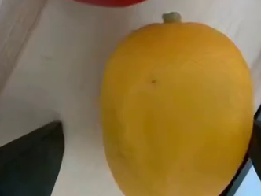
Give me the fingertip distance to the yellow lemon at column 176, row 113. Approximately 38 millimeters.
